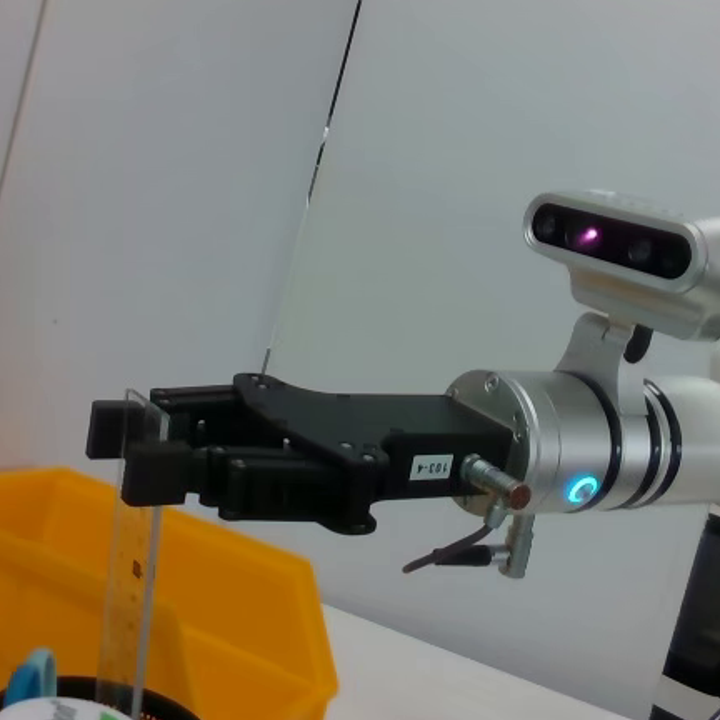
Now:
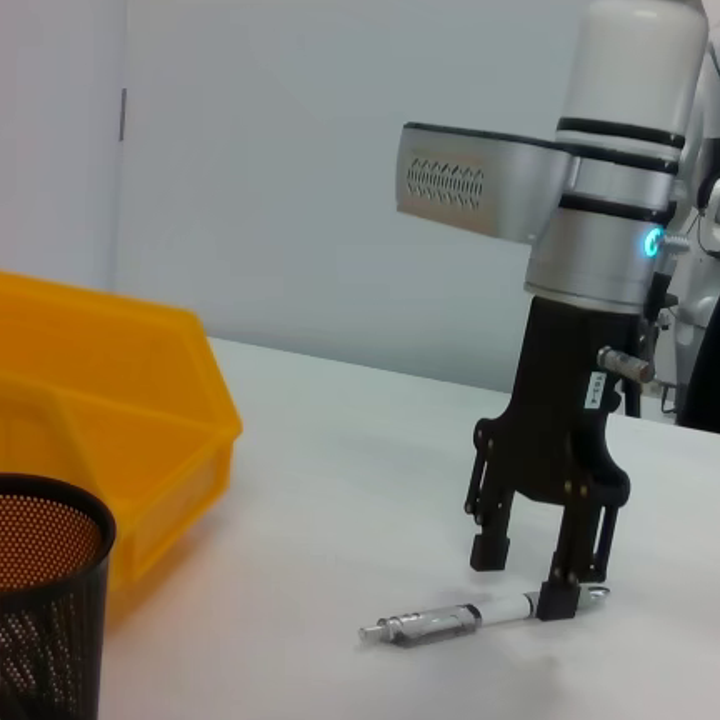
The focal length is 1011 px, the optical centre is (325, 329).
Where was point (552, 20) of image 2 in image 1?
[682, 343]
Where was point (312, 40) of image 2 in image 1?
[449, 330]
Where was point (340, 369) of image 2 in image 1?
[436, 653]
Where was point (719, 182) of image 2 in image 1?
out of view
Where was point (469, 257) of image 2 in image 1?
[580, 559]
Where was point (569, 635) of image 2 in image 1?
out of view
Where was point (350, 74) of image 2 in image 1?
[481, 364]
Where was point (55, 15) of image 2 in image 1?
[225, 278]
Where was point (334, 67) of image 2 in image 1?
[466, 356]
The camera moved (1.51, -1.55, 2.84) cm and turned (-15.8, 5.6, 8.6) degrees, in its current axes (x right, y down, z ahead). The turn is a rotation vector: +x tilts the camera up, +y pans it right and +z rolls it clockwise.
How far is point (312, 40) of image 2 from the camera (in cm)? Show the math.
Match in image 1: (449, 330)
Lens distortion: small
Corrected for the turn = (449, 330) rotated by (15.8, -5.6, -8.6) degrees = (330, 34)
Disparity in x = 330 - 312 = 18 px
Pixels from centre = 330 - 325 = 5 px
Depth = (focal length * move right - pixels from centre * move ahead) / disparity = (1011 * 1.51 - 5 * 2.84) / 18 = (1526.61 - 14.2) / 18 = 1512.41 / 18 = 84.0 cm
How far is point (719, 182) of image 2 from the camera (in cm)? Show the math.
Match in image 1: out of view, so can't triangulate
Depth: about 180.7 cm
